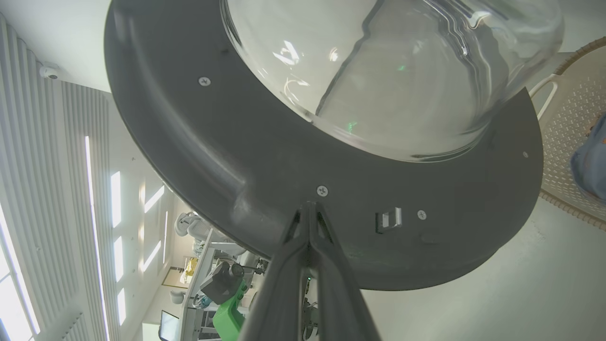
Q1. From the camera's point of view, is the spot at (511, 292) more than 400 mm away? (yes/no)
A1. yes

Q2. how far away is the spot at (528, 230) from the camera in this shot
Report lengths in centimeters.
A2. Its depth is about 47.9 cm.

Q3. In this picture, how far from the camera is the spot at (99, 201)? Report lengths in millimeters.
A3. About 2182 mm from the camera.

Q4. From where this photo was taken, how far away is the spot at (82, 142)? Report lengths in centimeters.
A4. I'd say 192.7 cm.

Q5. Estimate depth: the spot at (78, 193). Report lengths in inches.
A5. Roughly 77.3 in from the viewpoint.

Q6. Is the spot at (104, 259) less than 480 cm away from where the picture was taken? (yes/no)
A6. yes

